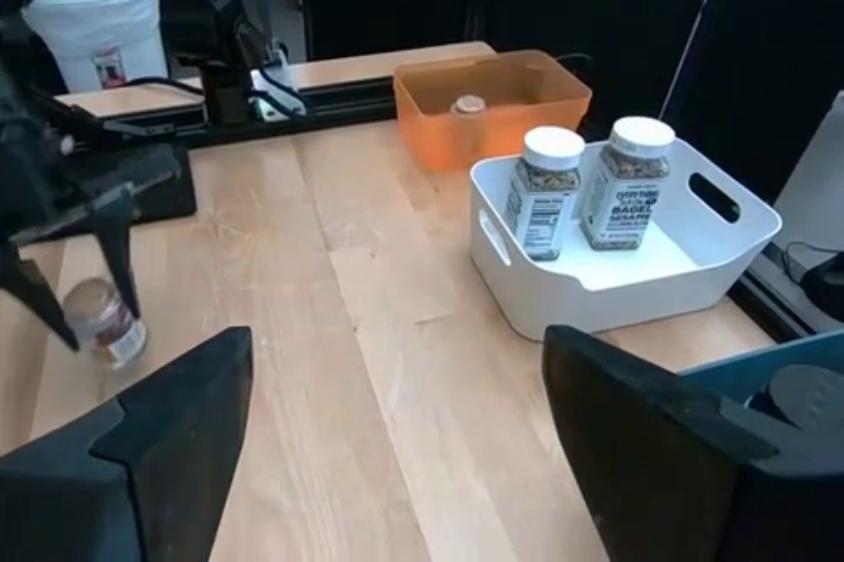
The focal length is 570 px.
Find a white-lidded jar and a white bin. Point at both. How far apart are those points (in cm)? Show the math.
White-lidded jar: at (544, 175), depth ≈ 42.9 cm
White bin: at (89, 13), depth ≈ 188.9 cm
Gap in the image plane ≈ 125.2 cm
Depth gap = 188.9 - 42.9 = 146.0 cm
Straight-line distance = √(gap in the image plane² + depth gap²) = √(125.2² + 146.0²) = 192.3 cm
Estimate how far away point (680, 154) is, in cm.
46.9
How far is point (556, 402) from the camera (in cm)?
9.9
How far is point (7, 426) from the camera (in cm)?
38.4
